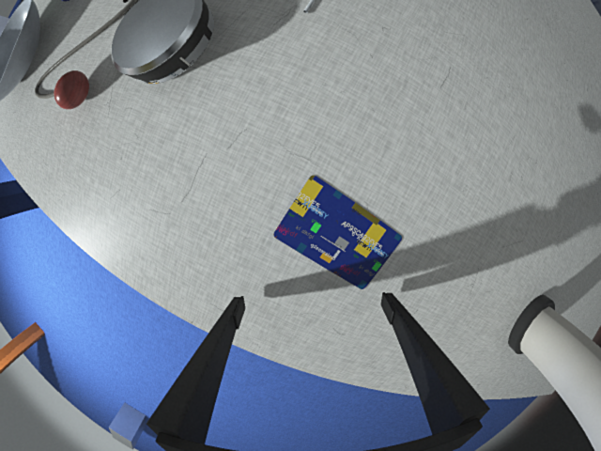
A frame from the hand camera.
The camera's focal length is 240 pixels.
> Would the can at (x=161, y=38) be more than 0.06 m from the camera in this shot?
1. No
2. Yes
2
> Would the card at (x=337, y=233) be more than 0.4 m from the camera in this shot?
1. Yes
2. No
2
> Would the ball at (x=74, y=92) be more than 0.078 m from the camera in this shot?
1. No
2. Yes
2
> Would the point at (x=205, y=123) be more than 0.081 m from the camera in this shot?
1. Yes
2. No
1
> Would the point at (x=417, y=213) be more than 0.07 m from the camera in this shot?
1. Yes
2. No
1
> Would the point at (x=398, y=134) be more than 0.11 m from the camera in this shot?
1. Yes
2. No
1
